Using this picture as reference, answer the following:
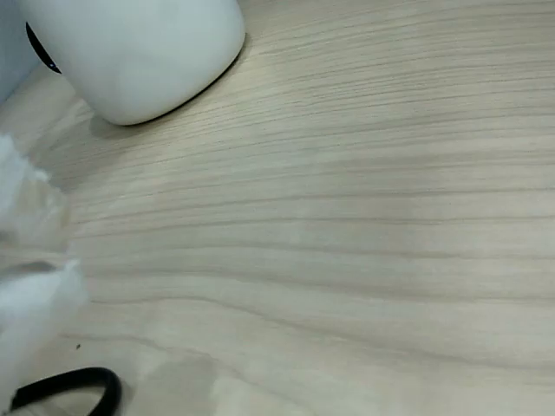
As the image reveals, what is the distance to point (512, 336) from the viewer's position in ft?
0.28
